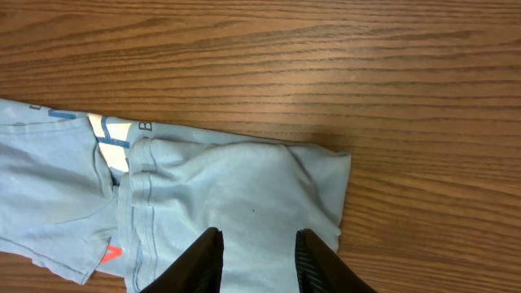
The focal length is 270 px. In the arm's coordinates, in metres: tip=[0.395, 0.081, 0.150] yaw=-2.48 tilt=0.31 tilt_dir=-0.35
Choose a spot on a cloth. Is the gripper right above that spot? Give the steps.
Cloth: at (168, 180)
Spot straight below the gripper: (286, 158)
Gap right in the image ≈ -0.117 m
Gap up in the image ≈ -0.028 m
Image right, in the arm's axes = (cos(yaw), sin(yaw)) = (cos(-2.48), sin(-2.48)) = (-0.789, -0.614)
Image up, in the arm's axes = (-sin(yaw), cos(yaw)) = (0.614, -0.789)
Move = gap right * image right + gap up * image up = -0.117 * (-0.789, -0.614) + (-0.028) * (0.614, -0.789) = (0.075, 0.094) m
New position = tip + move = (0.395, 0.081) + (0.075, 0.094) = (0.470, 0.175) m
Distance to move = sqrt(0.075^2 + 0.094^2) = 0.120 m
Lined up (within 0.02 m)? 0.120 >= 0.02, so no
